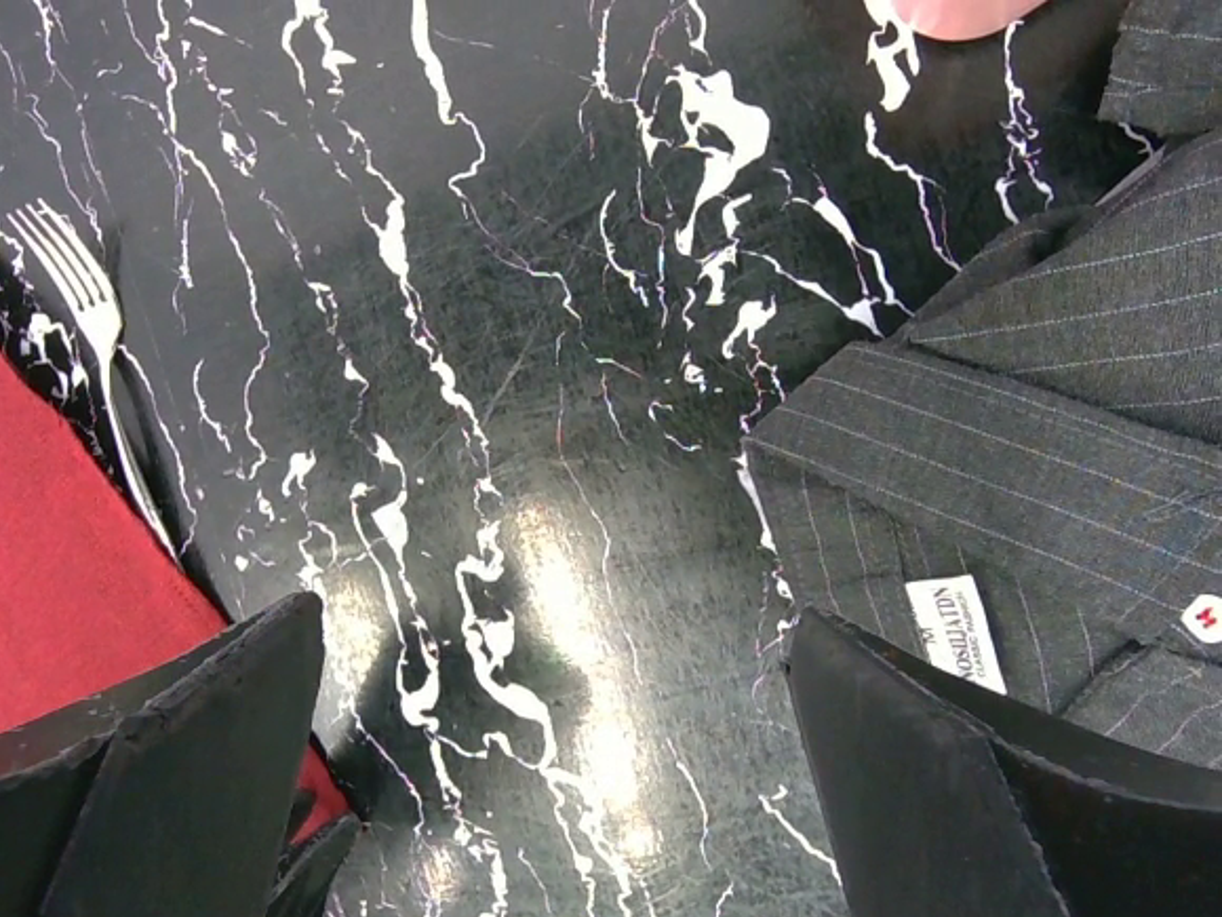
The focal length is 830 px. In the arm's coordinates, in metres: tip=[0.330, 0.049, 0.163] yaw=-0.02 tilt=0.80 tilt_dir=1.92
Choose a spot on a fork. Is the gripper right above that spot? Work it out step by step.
Fork: at (45, 230)
Where the gripper would land: (703, 515)
Offset right in the image ~ -0.293 m
Offset up in the image ~ 0.118 m
Image right, in the arm's axes = (cos(yaw), sin(yaw)) = (cos(-0.02), sin(-0.02)) = (1.000, -0.020)
Image up, in the arm's axes = (-sin(yaw), cos(yaw)) = (0.020, 1.000)
Move = offset right * image right + offset up * image up = -0.293 * (1.000, -0.020) + 0.118 * (0.020, 1.000) = (-0.291, 0.124) m
New position = tip + move = (0.330, 0.049) + (-0.291, 0.124) = (0.039, 0.173) m
Distance to move = sqrt((-0.291)**2 + 0.124**2) = 0.316 m
Lined up (within 0.02 m)? 0.316 >= 0.02, so no
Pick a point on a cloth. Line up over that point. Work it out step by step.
Cloth: at (1022, 443)
Where the gripper would land: (703, 515)
Offset right in the image ~ 0.089 m
Offset up in the image ~ 0.028 m
Image right, in the arm's axes = (cos(yaw), sin(yaw)) = (cos(-0.02), sin(-0.02)) = (1.000, -0.020)
Image up, in the arm's axes = (-sin(yaw), cos(yaw)) = (0.020, 1.000)
Move = offset right * image right + offset up * image up = 0.089 * (1.000, -0.020) + 0.028 * (0.020, 1.000) = (0.090, 0.026) m
New position = tip + move = (0.330, 0.049) + (0.090, 0.026) = (0.420, 0.075) m
Distance to move = sqrt(0.090**2 + 0.026**2) = 0.094 m
Already lined up (within 0.02 m)? 0.094 >= 0.02, so no
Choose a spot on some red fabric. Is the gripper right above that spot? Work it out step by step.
Red fabric: at (26, 595)
Where the gripper would land: (703, 515)
Offset right in the image ~ -0.338 m
Offset up in the image ~ -0.054 m
Image right, in the arm's axes = (cos(yaw), sin(yaw)) = (cos(-0.02), sin(-0.02)) = (1.000, -0.020)
Image up, in the arm's axes = (-sin(yaw), cos(yaw)) = (0.020, 1.000)
Move = offset right * image right + offset up * image up = -0.338 * (1.000, -0.020) + (-0.054) * (0.020, 1.000) = (-0.339, -0.047) m
New position = tip + move = (0.330, 0.049) + (-0.339, -0.047) = (-0.009, 0.002) m
Distance to move = sqrt((-0.339)**2 + (-0.047)**2) = 0.342 m
Lined up (within 0.02 m)? 0.342 >= 0.02, so no
